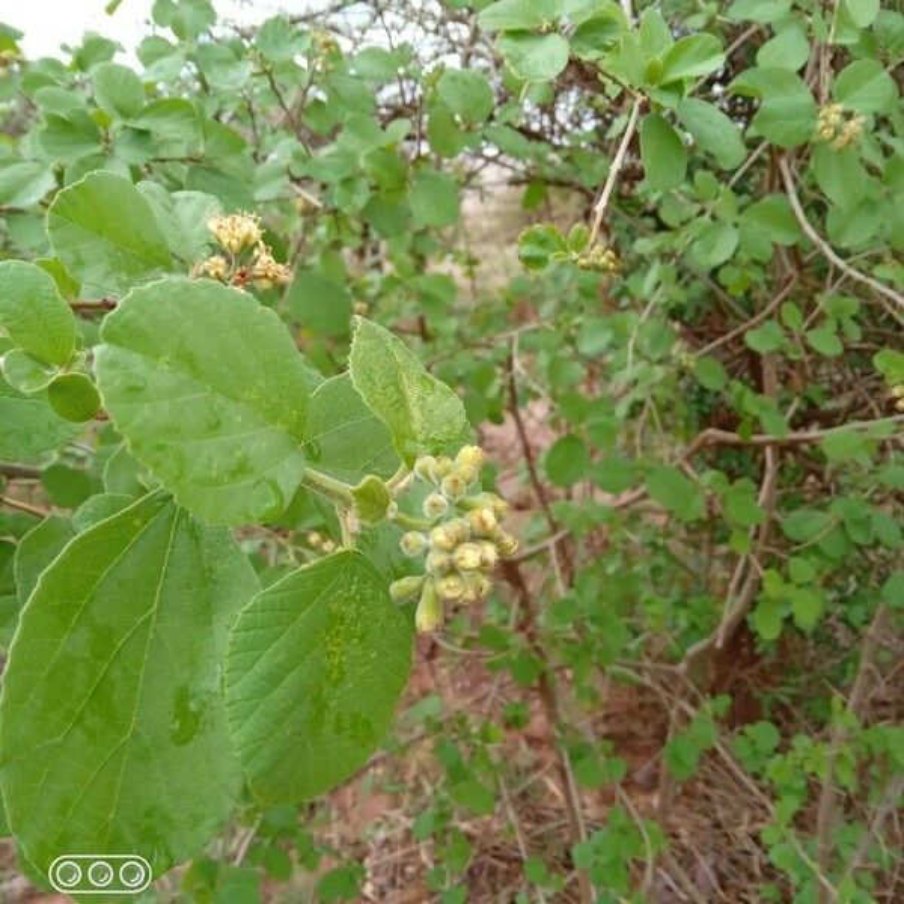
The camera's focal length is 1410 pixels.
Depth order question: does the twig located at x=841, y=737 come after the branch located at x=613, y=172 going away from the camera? Yes.
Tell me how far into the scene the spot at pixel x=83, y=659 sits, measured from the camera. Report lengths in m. ~0.438 m.
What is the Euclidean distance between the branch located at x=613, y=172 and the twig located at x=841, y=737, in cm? ~61.9 cm.
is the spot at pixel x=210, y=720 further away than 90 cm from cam No.
